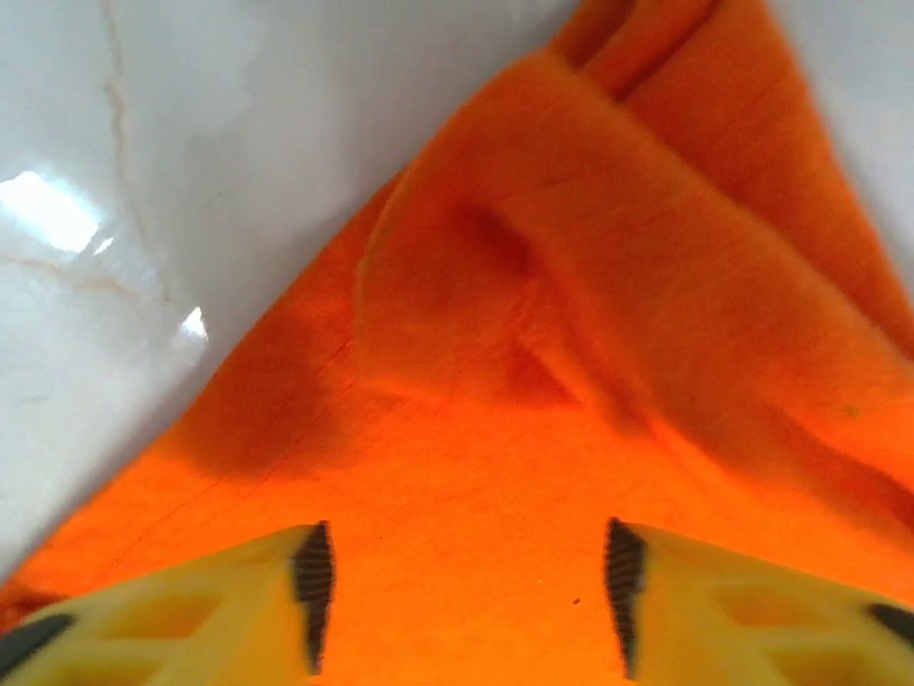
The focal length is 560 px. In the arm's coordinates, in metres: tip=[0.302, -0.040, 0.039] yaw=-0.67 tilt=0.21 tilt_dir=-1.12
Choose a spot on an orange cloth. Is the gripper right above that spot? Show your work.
Orange cloth: at (620, 300)
Spot straight below the gripper: (446, 468)
Error right in the picture: about 0.029 m
Error up in the picture: about 0.036 m
Picture right, in the arm's axes = (cos(yaw), sin(yaw)) = (cos(-0.67), sin(-0.67)) = (0.784, -0.621)
Picture up, in the arm's axes = (-sin(yaw), cos(yaw)) = (0.621, 0.784)
Move = error right * picture right + error up * picture up = 0.029 * (0.784, -0.621) + 0.036 * (0.621, 0.784) = (0.045, 0.010) m
Goal = tip + move = (0.302, -0.040) + (0.045, 0.010) = (0.347, -0.030) m
Distance to move = sqrt(0.045^2 + 0.010^2) = 0.046 m
Lined up (within 0.02 m)? 0.046 >= 0.02, so no
